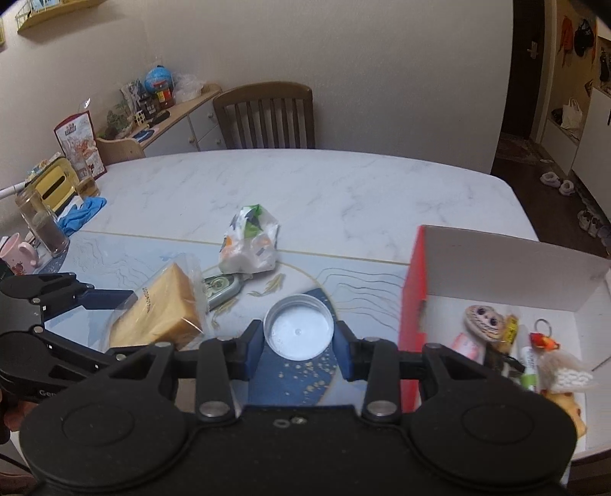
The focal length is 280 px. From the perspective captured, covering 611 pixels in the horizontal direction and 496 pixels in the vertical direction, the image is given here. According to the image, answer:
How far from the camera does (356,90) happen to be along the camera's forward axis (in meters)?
1.007

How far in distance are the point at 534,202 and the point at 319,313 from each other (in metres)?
2.166

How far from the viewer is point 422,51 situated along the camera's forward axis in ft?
2.636

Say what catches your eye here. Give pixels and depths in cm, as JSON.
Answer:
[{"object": "table", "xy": [325, 183], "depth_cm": 49.5}, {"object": "round cap", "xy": [299, 332], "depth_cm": 14.4}, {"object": "red box", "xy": [497, 267], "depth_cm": 25.4}]

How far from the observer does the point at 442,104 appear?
3.105 feet

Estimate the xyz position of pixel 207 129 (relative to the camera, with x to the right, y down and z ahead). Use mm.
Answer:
(-397, -563, 1073)

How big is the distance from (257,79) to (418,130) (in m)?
0.731

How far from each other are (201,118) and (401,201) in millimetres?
947

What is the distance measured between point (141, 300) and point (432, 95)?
1.221m

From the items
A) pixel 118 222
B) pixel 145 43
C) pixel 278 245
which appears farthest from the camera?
pixel 145 43

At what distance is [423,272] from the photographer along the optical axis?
0.213m

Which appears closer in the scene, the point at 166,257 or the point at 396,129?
the point at 166,257

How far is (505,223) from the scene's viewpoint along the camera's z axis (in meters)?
0.382

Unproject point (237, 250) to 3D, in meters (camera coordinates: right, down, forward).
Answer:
(-0.075, -0.013, 0.334)

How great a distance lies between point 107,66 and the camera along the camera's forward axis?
2.440ft

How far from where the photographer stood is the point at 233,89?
1.038m

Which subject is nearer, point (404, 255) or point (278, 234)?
point (404, 255)

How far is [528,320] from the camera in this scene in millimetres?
266
